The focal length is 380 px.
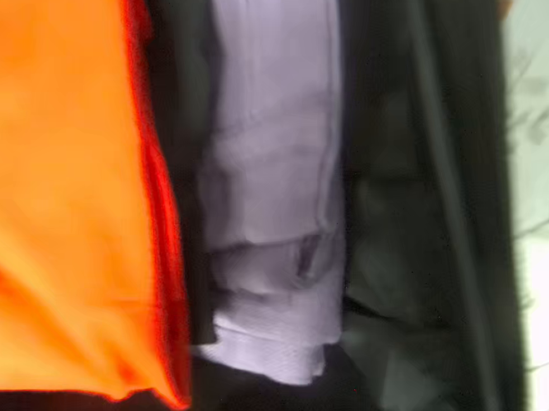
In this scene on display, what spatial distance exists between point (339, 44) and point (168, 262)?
0.078m

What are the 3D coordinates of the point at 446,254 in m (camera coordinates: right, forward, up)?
(0.039, 0.108, -0.012)

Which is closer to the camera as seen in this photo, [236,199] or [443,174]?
[443,174]

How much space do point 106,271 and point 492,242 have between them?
0.104 metres

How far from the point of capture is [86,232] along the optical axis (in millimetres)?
117

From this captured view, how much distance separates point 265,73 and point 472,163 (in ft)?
0.198

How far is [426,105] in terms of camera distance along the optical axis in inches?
4.16

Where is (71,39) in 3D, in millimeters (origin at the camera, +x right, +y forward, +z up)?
(-71, 123, 56)

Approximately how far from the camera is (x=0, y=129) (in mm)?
128

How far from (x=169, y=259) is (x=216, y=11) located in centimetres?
8.2

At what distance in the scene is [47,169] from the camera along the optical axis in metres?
0.120

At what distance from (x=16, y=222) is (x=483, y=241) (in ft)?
0.461

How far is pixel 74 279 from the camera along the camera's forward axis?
0.385ft

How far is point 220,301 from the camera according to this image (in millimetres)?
143

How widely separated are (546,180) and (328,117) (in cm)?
11.6

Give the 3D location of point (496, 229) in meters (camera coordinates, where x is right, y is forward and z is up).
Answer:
(0.046, 0.104, -0.006)

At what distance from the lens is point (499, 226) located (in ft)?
0.342

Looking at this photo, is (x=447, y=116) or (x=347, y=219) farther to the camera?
(x=347, y=219)

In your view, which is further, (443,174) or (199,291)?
(199,291)

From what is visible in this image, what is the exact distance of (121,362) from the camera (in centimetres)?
11.8

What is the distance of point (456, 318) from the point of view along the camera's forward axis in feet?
0.358
